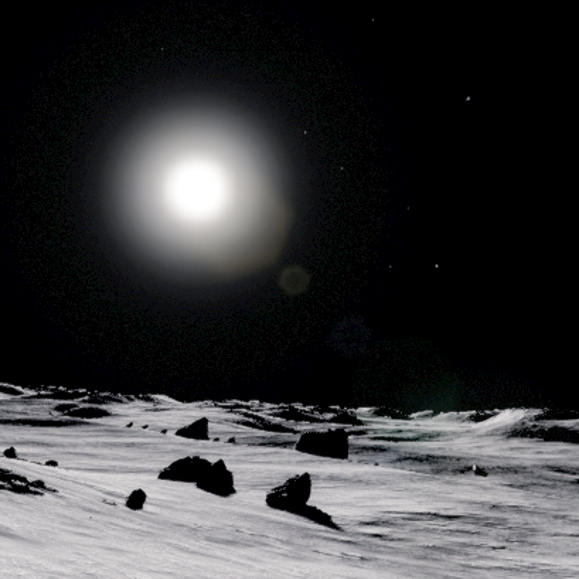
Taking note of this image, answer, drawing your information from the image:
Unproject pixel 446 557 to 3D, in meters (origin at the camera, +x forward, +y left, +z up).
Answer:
(18.07, -6.64, -11.39)

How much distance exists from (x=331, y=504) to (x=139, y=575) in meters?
25.8

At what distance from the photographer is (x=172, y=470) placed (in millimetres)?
43532

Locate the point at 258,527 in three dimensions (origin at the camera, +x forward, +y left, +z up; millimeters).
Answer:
(18086, 1182, -9843)

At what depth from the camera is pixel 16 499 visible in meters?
11.7

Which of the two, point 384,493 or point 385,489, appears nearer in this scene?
point 384,493

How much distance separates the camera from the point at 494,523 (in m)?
27.4

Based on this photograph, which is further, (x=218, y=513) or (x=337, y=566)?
(x=218, y=513)

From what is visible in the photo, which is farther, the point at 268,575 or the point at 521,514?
the point at 521,514

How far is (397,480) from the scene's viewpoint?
157ft

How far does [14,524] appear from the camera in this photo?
8636 mm

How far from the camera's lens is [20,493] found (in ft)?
41.3

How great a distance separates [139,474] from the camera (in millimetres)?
47098

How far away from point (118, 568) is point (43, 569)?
137cm

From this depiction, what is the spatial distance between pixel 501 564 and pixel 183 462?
110 ft

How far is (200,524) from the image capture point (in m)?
15.9

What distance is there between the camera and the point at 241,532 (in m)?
15.9

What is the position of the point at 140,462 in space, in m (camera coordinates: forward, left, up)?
(62.71, 20.08, -24.40)

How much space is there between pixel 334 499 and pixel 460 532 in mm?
11668

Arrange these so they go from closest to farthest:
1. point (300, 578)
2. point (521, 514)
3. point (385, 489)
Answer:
point (300, 578)
point (521, 514)
point (385, 489)

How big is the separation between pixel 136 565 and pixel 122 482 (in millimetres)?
18596

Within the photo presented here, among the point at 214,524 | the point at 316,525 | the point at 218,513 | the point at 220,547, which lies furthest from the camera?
the point at 316,525

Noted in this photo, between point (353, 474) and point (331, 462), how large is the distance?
76.1ft
